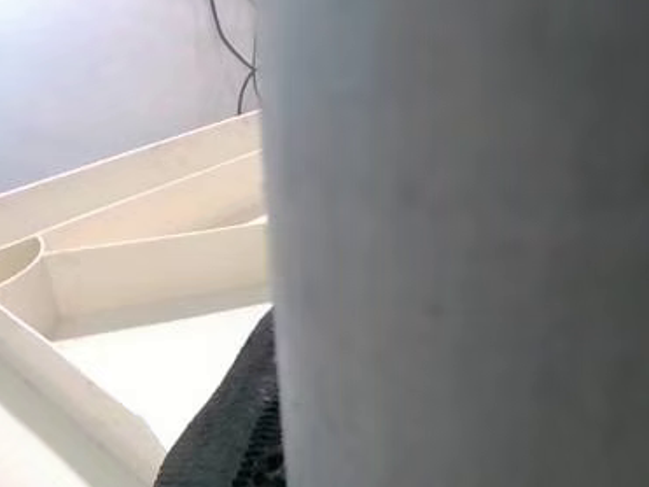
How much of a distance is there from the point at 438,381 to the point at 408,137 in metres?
0.019

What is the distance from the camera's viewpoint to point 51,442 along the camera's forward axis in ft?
0.745

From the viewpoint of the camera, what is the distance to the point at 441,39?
0.044m

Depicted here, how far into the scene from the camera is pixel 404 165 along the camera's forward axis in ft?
0.158

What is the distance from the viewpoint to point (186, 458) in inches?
2.65

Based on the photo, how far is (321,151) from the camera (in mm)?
52

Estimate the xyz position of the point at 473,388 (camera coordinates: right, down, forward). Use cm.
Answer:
(1.1, 1.1, 5.2)

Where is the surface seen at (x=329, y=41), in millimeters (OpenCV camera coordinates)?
(0, -14, 48)

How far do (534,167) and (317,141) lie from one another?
0.016 meters

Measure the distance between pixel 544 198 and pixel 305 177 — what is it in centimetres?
1.9

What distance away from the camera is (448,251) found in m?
0.049

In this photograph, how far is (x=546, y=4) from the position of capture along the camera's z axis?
0.041 metres

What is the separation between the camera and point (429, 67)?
0.148 ft

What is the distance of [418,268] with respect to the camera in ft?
0.165

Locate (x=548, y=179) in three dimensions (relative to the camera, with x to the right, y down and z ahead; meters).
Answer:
(0.015, -0.004, 0.044)

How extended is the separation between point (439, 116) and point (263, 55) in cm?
1.6
